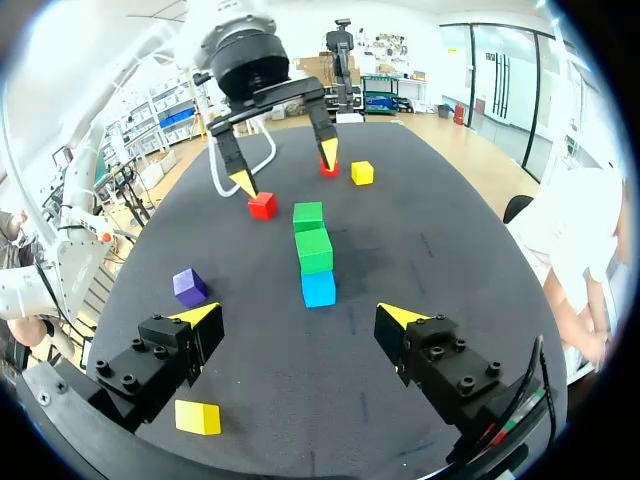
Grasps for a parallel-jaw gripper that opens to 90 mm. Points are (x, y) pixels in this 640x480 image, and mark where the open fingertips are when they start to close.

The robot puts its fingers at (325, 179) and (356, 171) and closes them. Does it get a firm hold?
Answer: No

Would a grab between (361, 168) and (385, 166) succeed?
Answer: No

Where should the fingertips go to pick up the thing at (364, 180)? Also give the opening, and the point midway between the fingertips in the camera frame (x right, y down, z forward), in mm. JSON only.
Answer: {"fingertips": [[347, 178], [375, 175]], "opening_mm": 52, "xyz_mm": [98, -98, 355]}

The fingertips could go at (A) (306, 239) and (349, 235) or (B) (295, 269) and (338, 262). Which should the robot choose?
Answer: B

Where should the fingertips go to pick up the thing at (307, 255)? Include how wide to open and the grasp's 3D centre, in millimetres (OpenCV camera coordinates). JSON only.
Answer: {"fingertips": [[290, 274], [344, 267]], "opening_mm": 52, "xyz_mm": [11, 37, 203]}

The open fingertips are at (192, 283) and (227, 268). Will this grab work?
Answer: No

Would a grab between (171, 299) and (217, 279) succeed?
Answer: Yes

